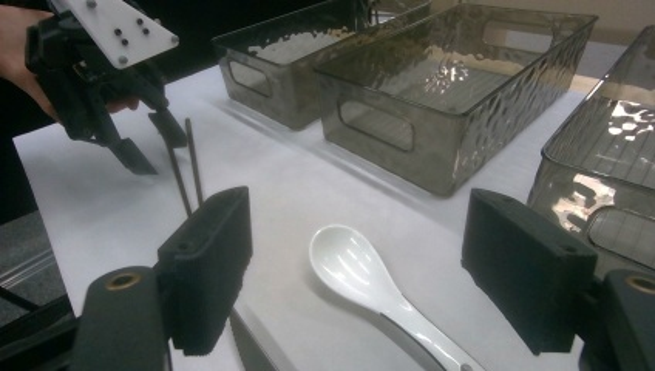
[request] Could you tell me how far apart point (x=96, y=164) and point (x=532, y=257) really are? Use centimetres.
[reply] 42.0
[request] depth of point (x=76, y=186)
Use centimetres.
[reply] 34.0
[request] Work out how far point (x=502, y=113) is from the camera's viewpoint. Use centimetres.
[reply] 26.9
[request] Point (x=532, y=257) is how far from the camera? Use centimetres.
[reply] 7.2
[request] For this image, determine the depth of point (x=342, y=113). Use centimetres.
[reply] 31.0
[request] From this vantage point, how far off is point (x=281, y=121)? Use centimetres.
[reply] 38.6
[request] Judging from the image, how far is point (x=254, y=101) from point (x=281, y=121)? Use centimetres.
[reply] 5.1
